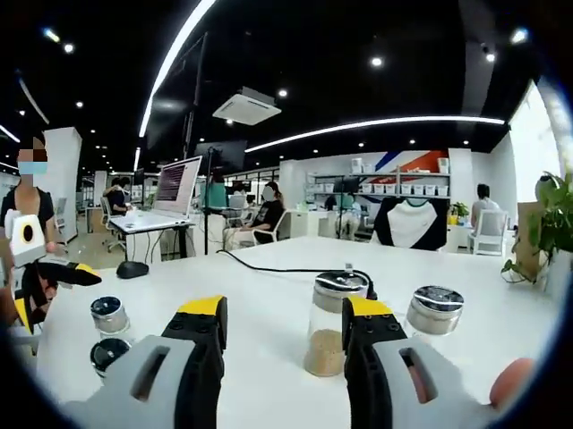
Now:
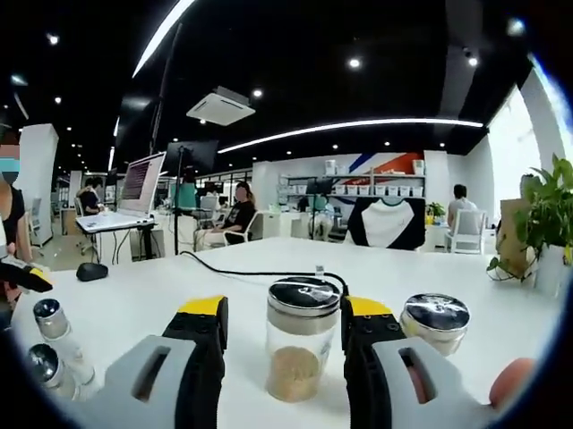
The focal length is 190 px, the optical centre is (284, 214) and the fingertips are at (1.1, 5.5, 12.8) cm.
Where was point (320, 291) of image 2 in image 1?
[353, 281]
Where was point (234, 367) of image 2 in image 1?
[275, 349]
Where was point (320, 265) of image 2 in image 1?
[349, 263]
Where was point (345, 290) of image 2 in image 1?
[370, 284]
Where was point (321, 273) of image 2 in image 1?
[350, 270]
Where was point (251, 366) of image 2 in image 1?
[290, 347]
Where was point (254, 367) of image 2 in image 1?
[292, 349]
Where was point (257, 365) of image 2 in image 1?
[294, 347]
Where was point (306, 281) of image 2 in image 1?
[340, 275]
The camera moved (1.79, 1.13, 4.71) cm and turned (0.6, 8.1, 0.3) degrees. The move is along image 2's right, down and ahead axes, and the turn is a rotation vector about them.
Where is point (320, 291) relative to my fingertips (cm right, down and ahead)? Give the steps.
In image 1: (353, 281)
Lens distortion: too large to triangulate
Depth by eye ≈ 12.8 cm
Right of the camera ≈ 2.6 cm
Down from the camera ≈ 5.6 cm
Offset = (right, down, depth) - fingertips = (2.6, 5.6, 12.8) - (1.1, 5.5, 12.8) = (1.5, 0.1, 0.0) cm
Is that point where the fingertips would close? yes
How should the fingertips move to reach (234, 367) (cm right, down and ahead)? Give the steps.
In image 1: (275, 349)
Lens distortion: too large to triangulate
Depth by eye ≈ 15.4 cm
Right of the camera ≈ -5.7 cm
Down from the camera ≈ 17.2 cm
Offset = (right, down, depth) - fingertips = (-5.7, 17.2, 15.4) - (1.1, 5.5, 12.8) = (-6.8, 11.7, 2.6) cm
Is that point where the fingertips would close? no
